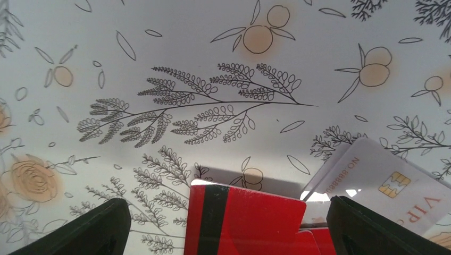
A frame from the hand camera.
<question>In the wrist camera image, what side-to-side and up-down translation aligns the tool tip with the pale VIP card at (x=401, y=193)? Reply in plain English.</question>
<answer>76 mm right and 2 mm up in the end effector's frame.</answer>
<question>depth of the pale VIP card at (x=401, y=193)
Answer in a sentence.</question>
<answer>It's about 101 mm away.</answer>
